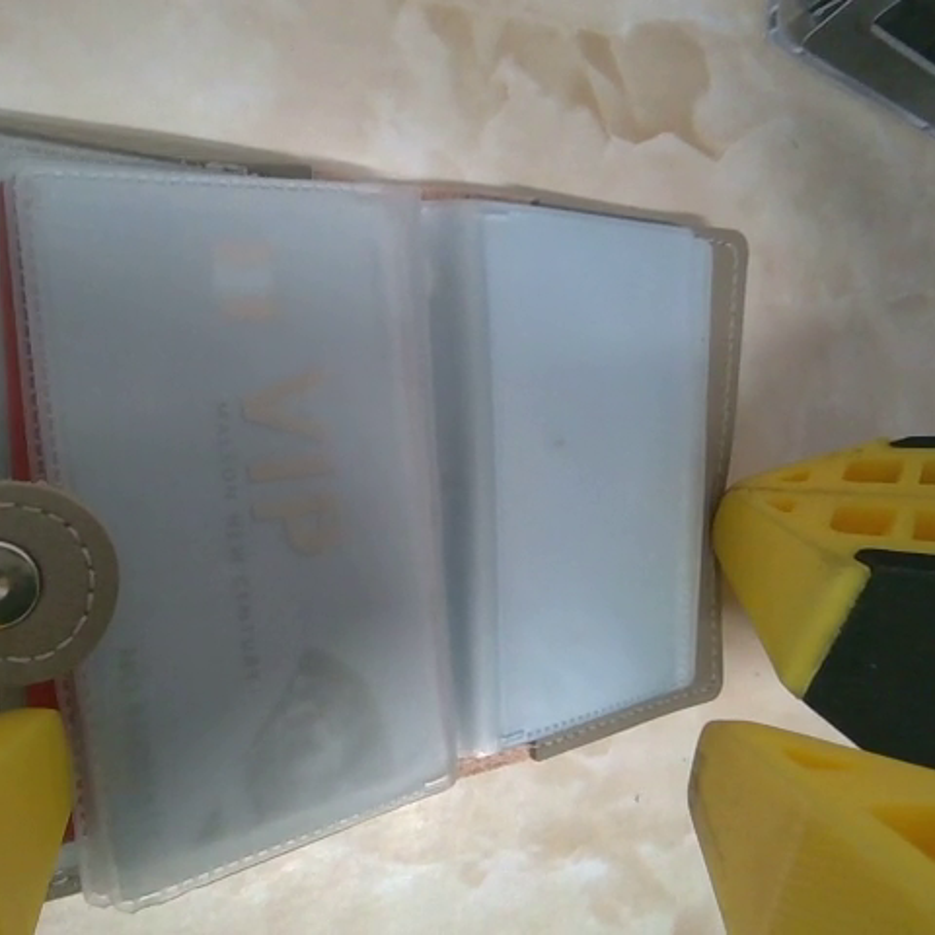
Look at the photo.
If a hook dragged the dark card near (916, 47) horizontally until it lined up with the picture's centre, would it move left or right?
left
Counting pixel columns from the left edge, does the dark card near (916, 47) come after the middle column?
yes
